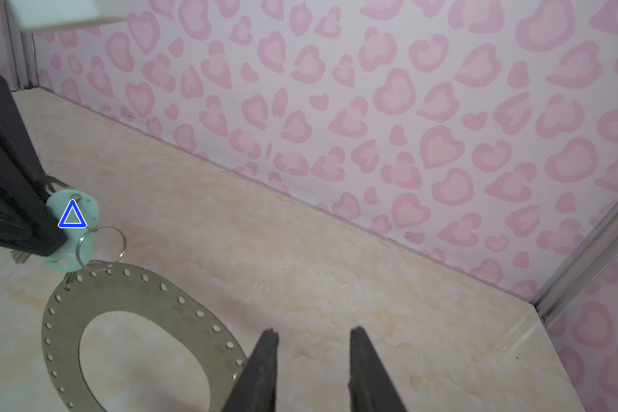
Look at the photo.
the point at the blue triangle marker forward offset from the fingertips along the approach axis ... 0.058 metres
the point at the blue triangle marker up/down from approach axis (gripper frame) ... 0.008 metres up
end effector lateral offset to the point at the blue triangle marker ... 0.120 metres left
